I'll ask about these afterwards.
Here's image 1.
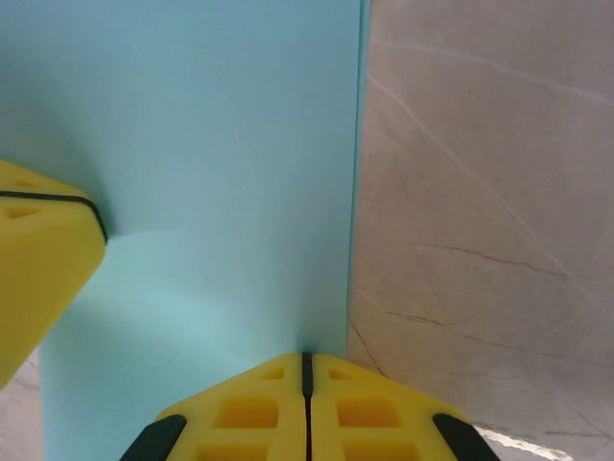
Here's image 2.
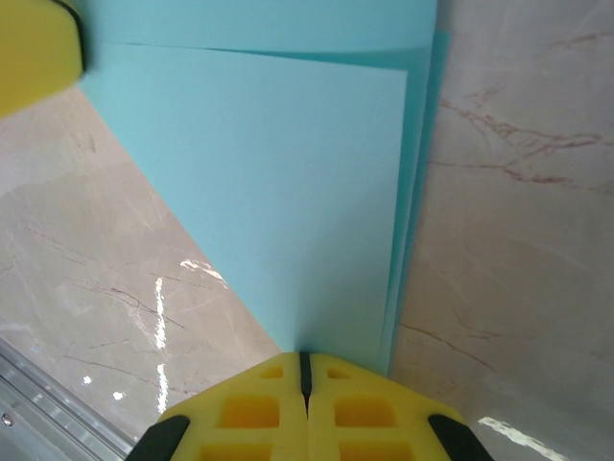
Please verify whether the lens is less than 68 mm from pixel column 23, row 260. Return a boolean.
False
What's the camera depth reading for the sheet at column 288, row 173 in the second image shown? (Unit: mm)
72 mm.
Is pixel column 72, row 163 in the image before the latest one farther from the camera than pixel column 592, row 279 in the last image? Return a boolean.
True
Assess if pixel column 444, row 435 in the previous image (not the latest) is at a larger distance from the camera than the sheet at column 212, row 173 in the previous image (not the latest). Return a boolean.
False
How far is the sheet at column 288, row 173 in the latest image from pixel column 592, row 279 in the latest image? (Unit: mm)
52 mm.
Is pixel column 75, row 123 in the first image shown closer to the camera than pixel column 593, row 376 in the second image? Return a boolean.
False
